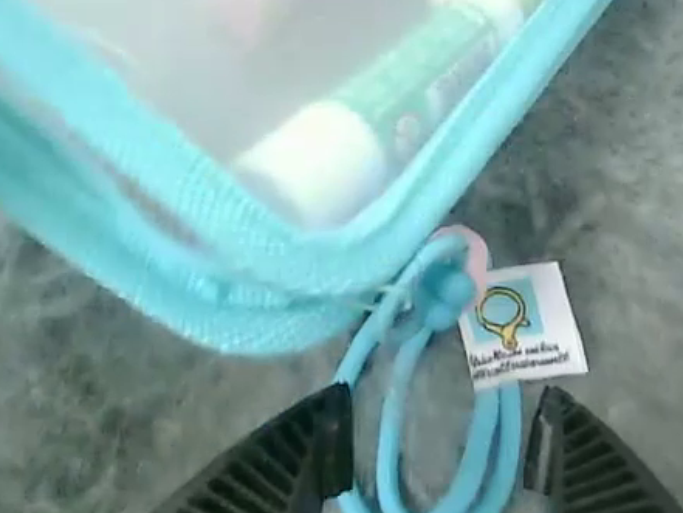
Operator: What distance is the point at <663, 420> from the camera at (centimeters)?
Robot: 17.3 cm
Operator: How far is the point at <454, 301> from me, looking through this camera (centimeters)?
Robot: 17.6 cm
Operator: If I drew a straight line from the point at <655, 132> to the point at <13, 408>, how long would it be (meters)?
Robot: 0.194 m
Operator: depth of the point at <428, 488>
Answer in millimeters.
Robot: 175 mm
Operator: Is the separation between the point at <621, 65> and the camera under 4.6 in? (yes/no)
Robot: no
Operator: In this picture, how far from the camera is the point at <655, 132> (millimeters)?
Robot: 197 mm
